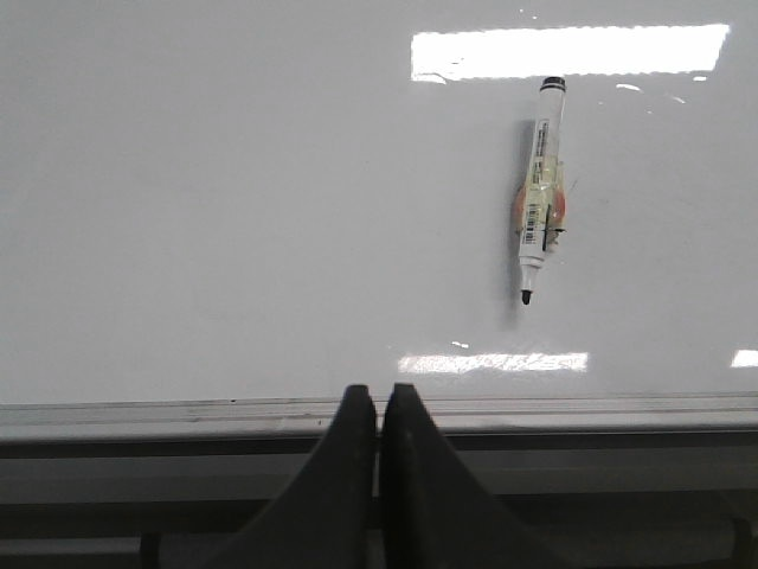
[request] Still short of the marker after the jaws advance 44 cm straight ahead? (yes/no)
[reply] no
[request] left or right for the marker
[reply] right
